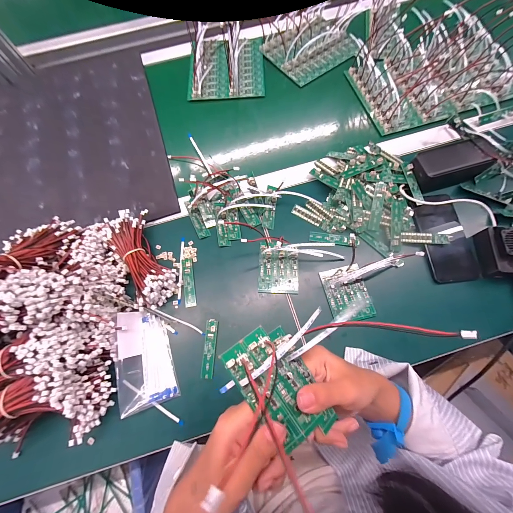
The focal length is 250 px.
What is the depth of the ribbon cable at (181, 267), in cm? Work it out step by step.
Edge pixels: (182, 238), (179, 304)
Actual size ≈ 11.7 cm
Size in the image = √((182 - 179)² + (304 - 238)²) = 66 px
Depth = focal length × actual size / size in the image = 250 × 11.7 / 66 = 44.3 cm
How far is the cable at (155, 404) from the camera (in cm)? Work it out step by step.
Edge pixels: (122, 381), (182, 424)
Actual size ≈ 10.8 cm
Size in the image = √((182 - 122)² + (424 - 381)²) = 74 px
Depth = focal length × actual size / size in the image = 250 × 10.8 / 74 = 36.5 cm
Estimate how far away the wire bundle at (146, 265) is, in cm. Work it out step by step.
Edge pixels: (119, 210), (165, 303)
Actual size ≈ 17.4 cm
Size in the image = √((165 - 119)² + (303 - 210)²) = 104 px
Depth = focal length × actual size / size in the image = 250 × 17.4 / 104 = 41.8 cm
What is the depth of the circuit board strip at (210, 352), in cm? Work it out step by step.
Edge pixels: (213, 319), (206, 379)
Actual size ≈ 9.5 cm
Size in the image = √((213 - 206)² + (379 - 319)²) = 60 px
Depth = focal length × actual size / size in the image = 250 × 9.5 / 60 = 39.6 cm
